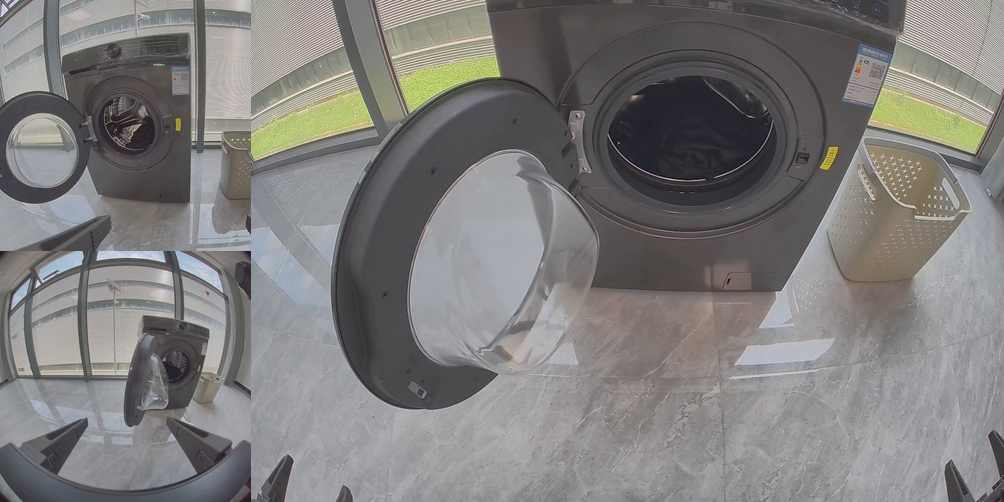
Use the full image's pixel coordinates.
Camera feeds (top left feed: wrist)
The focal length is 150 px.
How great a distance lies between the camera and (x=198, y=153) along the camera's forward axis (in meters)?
1.194

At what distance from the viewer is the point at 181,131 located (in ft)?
1.865

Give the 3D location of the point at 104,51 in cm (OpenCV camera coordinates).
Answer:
(-9.9, -30.1, 59.5)

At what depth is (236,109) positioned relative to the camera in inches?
41.41

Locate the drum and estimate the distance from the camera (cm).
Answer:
(114,110), 69.6 cm

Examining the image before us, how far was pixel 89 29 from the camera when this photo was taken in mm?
1349

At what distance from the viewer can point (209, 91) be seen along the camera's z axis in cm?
110.2

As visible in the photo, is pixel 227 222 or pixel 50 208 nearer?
pixel 227 222

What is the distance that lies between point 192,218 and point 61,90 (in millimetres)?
1736

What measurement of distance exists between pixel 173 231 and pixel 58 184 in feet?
1.885

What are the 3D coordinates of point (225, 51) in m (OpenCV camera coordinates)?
(0.763, -0.645, 0.942)

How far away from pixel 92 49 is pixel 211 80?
37.88 inches

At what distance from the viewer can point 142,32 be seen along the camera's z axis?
1184 mm

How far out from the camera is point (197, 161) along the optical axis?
1.070 m

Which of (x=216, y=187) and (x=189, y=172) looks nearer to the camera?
(x=189, y=172)

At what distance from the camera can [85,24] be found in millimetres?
1354

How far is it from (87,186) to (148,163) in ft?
1.985
